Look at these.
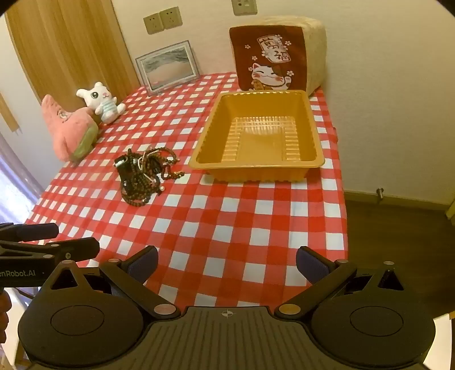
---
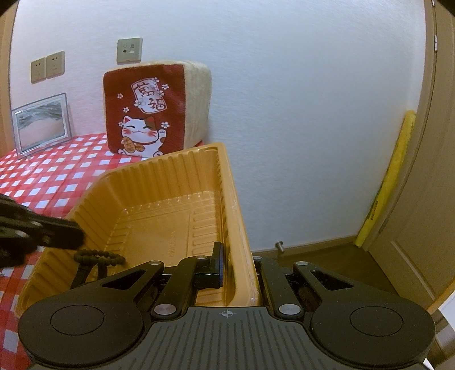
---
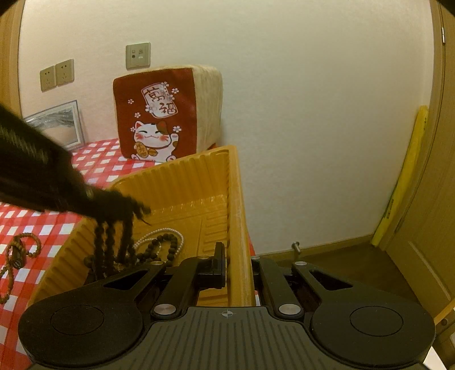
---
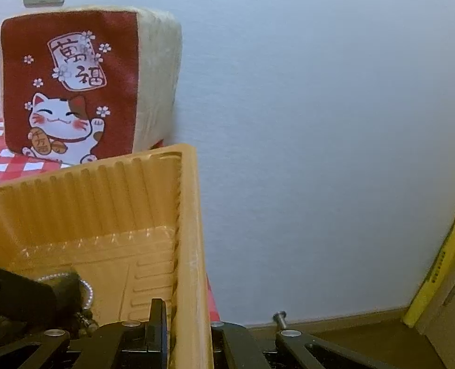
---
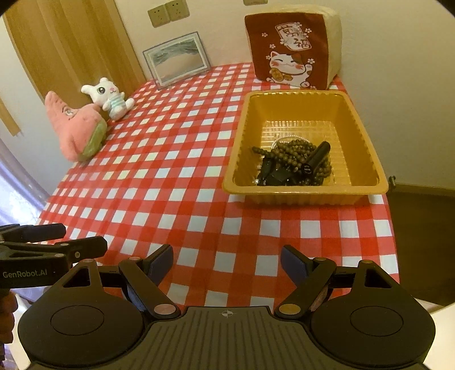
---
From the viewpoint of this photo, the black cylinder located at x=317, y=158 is 11.0 in away.
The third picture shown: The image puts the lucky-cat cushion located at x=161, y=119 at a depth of 16.8 in.
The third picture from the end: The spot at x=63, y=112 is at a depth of 19.9 in.
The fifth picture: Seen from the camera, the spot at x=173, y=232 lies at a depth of 12.1 in.
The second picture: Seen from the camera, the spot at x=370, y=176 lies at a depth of 39.8 in.
